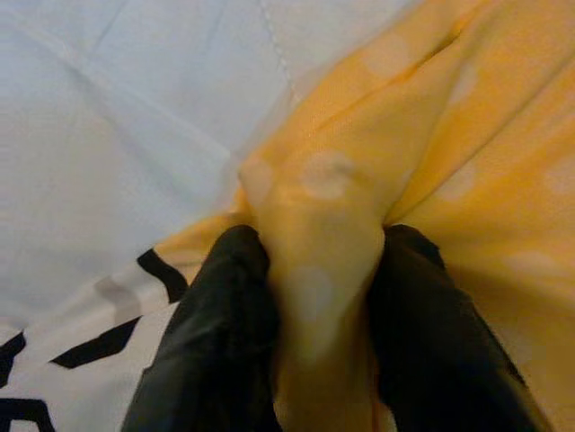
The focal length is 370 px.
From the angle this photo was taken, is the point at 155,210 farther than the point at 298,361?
Yes

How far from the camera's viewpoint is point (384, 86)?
83mm

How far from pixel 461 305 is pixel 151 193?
0.275 feet

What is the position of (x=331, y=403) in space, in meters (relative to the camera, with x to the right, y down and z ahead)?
(0.009, 0.037, 0.072)

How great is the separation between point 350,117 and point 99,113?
0.071 metres

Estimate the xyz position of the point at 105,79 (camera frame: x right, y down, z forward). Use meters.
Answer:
(-0.051, -0.037, 0.101)

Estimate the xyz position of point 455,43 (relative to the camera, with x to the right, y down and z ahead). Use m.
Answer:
(0.038, -0.039, 0.082)

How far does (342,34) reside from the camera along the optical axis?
9.3 cm

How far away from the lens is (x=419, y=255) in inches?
2.79

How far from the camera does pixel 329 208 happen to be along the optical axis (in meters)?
0.069

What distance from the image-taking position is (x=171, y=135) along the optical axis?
0.102 metres

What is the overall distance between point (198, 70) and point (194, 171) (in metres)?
0.027

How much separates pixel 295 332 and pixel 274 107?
59 mm

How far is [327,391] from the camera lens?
7.1 cm

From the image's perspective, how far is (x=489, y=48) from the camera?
8.4 centimetres

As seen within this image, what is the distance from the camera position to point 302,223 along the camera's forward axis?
6.9cm

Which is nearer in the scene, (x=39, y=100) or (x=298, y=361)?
(x=298, y=361)

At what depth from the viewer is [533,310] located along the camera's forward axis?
8.6 cm

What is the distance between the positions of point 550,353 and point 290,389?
0.063 m

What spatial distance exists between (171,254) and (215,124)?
0.039 meters
